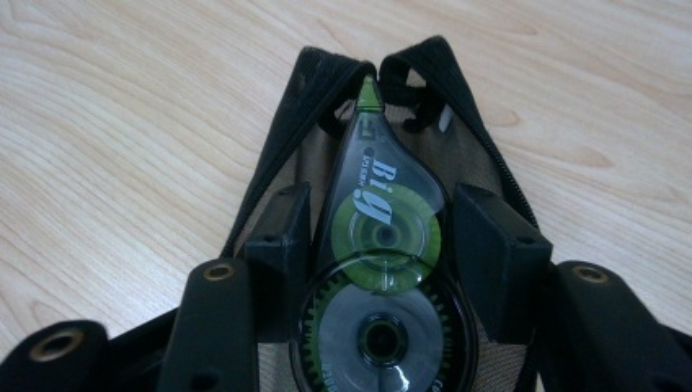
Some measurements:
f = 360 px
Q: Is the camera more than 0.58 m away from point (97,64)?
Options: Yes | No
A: No
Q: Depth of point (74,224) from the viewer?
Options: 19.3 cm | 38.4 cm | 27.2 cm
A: 19.3 cm
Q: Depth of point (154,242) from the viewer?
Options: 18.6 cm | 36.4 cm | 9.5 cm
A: 18.6 cm
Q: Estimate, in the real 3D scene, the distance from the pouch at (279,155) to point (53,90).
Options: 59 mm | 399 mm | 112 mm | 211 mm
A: 211 mm
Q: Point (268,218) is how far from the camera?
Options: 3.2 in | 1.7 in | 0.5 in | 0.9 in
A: 3.2 in
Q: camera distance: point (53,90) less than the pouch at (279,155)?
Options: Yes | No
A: No
